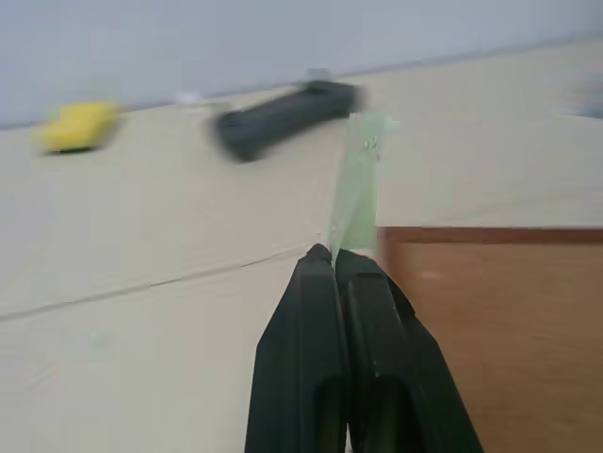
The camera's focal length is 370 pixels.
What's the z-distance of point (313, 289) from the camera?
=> About 71 millimeters.
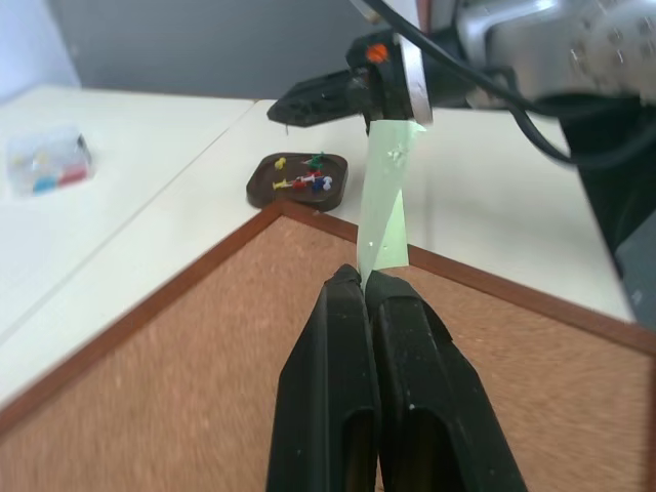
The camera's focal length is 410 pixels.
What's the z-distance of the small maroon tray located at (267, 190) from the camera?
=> About 353 millimeters.
